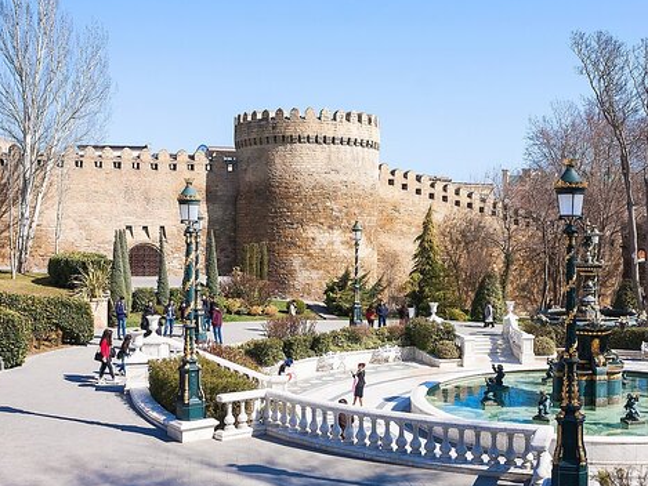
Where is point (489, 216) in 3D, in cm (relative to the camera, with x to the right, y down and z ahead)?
(924, -150, 4779)

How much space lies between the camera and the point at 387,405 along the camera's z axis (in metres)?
20.5

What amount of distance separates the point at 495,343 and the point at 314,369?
8.34 m

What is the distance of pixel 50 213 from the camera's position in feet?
144

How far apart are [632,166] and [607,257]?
5212mm

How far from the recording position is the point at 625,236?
44201mm

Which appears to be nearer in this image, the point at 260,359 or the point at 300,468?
the point at 300,468

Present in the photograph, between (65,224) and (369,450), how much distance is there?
3503 cm

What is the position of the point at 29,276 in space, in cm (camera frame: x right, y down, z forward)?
(-1291, 148, 3865)

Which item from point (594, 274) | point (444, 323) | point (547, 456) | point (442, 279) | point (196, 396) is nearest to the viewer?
point (547, 456)

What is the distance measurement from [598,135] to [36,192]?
2681 cm

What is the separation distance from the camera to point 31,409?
15560mm

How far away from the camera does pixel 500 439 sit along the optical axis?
13373mm

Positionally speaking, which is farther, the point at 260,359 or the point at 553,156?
the point at 553,156

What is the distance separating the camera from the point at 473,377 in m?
23.6

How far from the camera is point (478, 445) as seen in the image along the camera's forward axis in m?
11.1

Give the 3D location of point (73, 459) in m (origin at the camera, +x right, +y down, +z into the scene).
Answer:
(-3.36, 2.91, 11.87)

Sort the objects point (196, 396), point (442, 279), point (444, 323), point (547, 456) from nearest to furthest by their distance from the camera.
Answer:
point (547, 456) < point (196, 396) < point (444, 323) < point (442, 279)

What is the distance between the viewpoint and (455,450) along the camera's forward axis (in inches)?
453

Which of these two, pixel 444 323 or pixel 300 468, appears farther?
pixel 444 323

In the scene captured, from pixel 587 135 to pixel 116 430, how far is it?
32624 millimetres

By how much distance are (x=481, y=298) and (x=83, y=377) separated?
21913mm

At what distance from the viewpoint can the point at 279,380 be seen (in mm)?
18697
